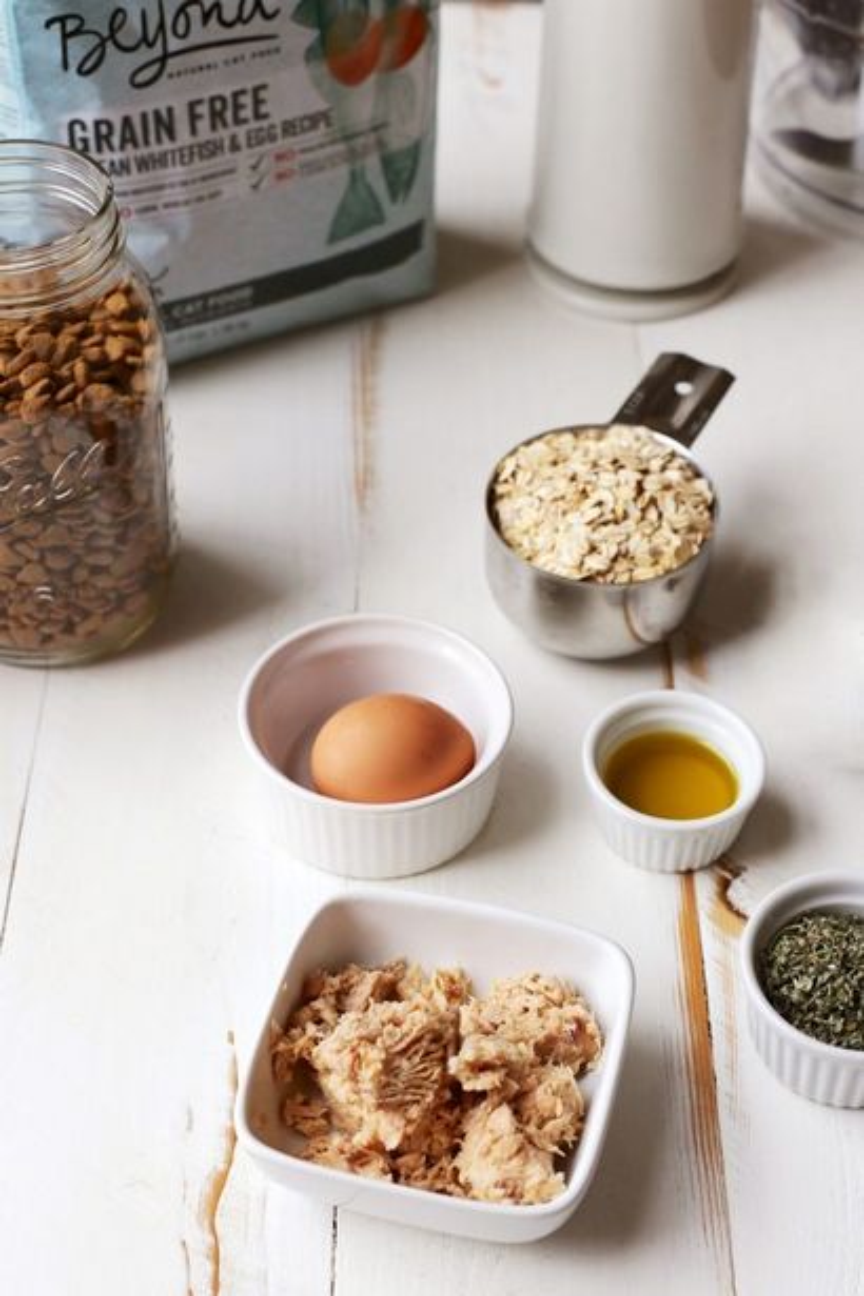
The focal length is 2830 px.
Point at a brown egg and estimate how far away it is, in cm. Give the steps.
Location: (390, 751)
Opposite edges: (312, 757), (473, 740)
Span in the image = √((473 − 312)² + (757 − 740)²) = 162 px
Real span ≈ 5.6 cm
Depth = focal length × real span ÷ span in the image = 2830 × 5.6 ÷ 162 = 97.8 cm
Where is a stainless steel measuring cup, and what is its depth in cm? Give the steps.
Location: (591, 599)
Opposite edges: (557, 652), (700, 363)
Span in the image = √((700 − 557)² + (652 − 363)²) = 322 px
Real span ≈ 11.9 cm
Depth = focal length × real span ÷ span in the image = 2830 × 11.9 ÷ 322 = 104.6 cm
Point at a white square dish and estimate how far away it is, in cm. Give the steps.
Location: (485, 964)
Opposite edges: (270, 1174), (595, 934)
Span in the image = √((595 − 270)² + (1174 − 934)²) = 404 px
Real span ≈ 13.2 cm
Depth = focal length × real span ÷ span in the image = 2830 × 13.2 ÷ 404 = 92.5 cm
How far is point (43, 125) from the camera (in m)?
1.083
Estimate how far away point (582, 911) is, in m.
0.982
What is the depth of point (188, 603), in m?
1.098
